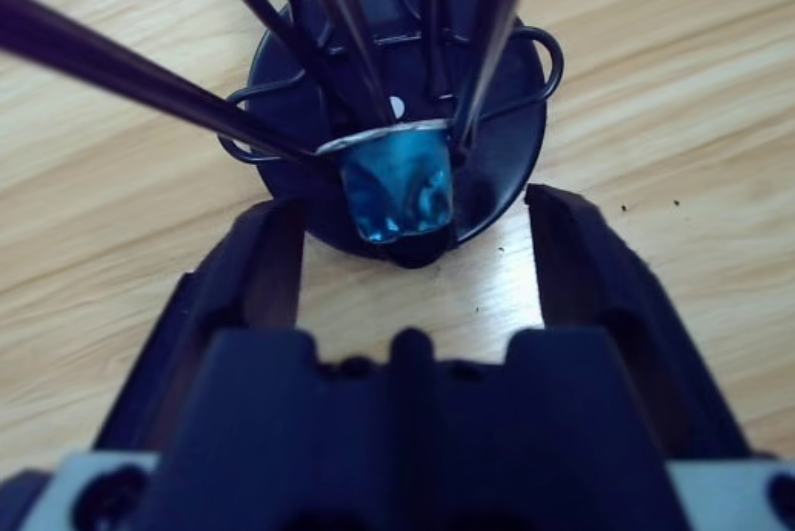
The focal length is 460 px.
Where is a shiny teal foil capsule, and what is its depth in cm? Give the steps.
Pixel: (394, 168)
Edges: (381, 130), (407, 235)
Size in the image = √((407 - 381)² + (235 - 130)²) = 108 px
True size ≈ 3.0 cm
Distance from the camera = focal length · true size / size in the image = 460 · 3.0 / 108 = 12.8 cm
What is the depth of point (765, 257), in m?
0.171
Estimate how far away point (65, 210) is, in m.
0.186
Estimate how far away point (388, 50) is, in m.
0.169
